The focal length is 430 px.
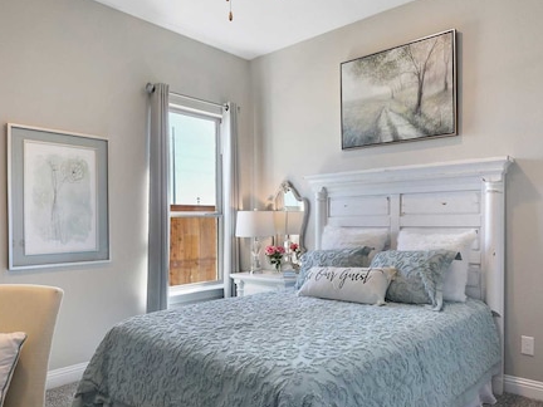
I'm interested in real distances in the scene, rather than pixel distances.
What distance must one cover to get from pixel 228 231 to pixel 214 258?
33cm

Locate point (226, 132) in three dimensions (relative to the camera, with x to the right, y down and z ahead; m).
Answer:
(-0.44, -0.72, 4.41)

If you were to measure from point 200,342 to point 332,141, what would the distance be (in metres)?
2.51

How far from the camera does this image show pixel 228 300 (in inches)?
113

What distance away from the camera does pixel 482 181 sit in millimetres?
2907

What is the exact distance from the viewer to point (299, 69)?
4258mm

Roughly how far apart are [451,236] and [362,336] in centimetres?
133

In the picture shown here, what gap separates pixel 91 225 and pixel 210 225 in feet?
4.10

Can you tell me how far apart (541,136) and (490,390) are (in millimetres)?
1709

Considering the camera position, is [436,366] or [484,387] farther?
[484,387]

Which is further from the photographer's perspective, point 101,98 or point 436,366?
point 101,98

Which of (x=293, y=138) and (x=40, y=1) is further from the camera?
(x=293, y=138)

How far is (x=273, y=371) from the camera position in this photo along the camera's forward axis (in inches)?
62.6

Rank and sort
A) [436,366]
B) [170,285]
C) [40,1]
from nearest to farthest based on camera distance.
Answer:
[436,366] < [40,1] < [170,285]

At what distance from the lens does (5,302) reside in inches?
73.9

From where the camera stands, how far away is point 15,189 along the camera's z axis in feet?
10.2

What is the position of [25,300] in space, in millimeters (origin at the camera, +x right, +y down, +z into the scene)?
(-1004, 403, 1837)

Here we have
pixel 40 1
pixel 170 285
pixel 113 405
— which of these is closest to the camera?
pixel 113 405

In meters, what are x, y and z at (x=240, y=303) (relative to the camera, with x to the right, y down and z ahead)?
(-0.19, 0.65, 2.77)

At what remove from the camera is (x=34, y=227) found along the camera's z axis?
125 inches

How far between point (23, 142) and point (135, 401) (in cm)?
203

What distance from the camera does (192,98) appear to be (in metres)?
4.18

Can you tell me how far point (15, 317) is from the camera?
182 cm
